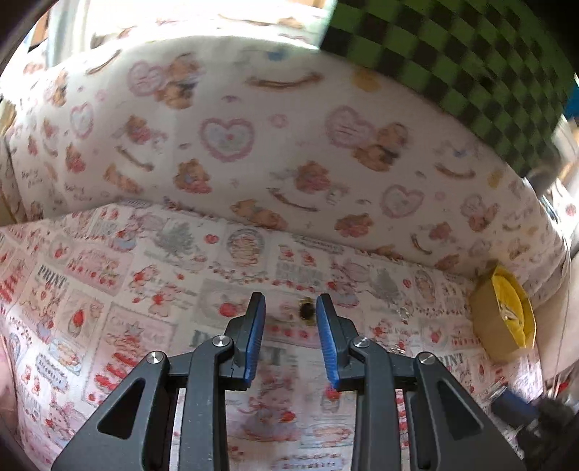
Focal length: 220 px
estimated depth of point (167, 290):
12.6 cm.
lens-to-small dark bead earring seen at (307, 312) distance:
14.2 cm.
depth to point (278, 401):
10.0 cm.
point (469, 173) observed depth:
12.1 cm.
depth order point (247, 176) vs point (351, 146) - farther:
Point (247, 176).
